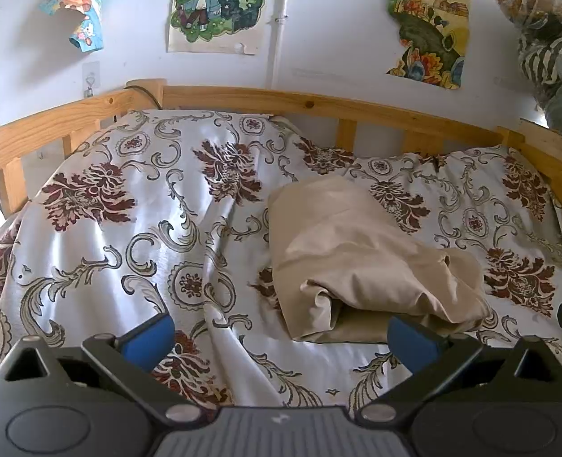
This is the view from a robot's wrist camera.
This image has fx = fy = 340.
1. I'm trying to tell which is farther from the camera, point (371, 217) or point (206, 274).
Point (371, 217).
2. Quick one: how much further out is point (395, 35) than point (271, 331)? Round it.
41 cm.
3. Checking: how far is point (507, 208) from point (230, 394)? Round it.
68 cm.
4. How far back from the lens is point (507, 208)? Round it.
62 cm.
